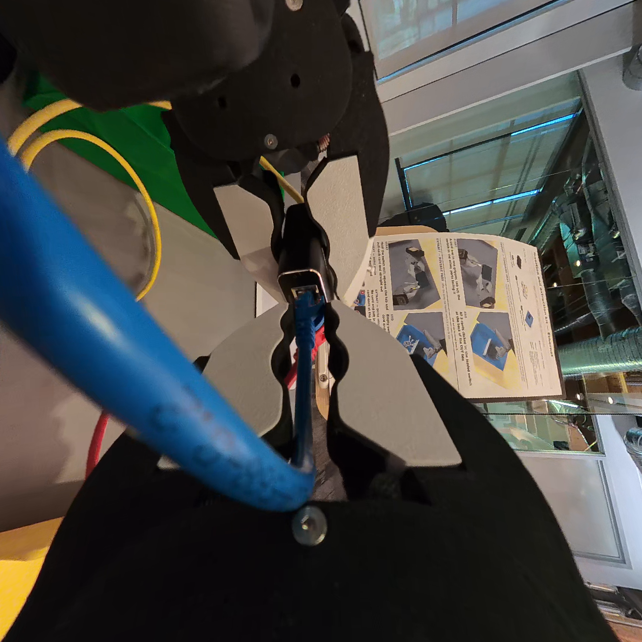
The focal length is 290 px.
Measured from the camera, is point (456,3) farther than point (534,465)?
nope
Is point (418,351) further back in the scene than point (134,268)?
yep
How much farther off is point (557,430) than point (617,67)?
That's about 0.91 m.
